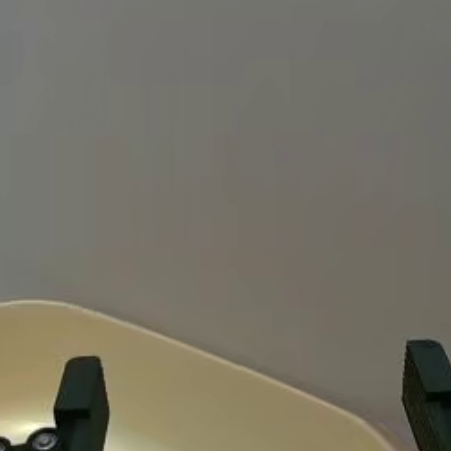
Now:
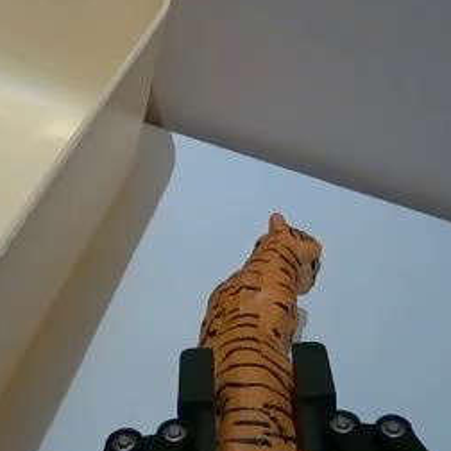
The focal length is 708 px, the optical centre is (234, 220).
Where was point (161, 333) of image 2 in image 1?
out of view
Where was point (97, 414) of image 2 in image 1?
out of view
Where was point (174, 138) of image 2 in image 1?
out of view
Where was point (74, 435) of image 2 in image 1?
out of view
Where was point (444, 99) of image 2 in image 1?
out of view
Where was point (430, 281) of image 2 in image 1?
out of view
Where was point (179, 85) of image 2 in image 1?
out of view
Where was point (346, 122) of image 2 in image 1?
out of view
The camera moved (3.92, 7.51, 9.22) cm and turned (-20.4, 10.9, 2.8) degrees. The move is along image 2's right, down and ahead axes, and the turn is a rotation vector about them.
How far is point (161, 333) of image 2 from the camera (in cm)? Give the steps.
In image 1: out of view, so can't triangulate
Depth ~ 22.9 cm
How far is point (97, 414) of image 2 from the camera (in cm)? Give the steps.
In image 1: out of view, so can't triangulate
Depth ~ 20.7 cm
